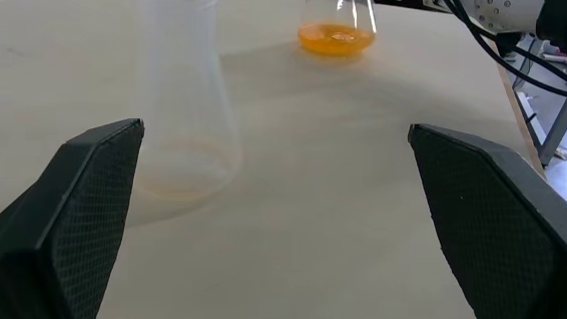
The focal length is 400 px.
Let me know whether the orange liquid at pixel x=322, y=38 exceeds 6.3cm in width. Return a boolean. false
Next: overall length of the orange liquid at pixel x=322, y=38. 8.3cm
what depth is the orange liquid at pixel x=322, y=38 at 44.2cm
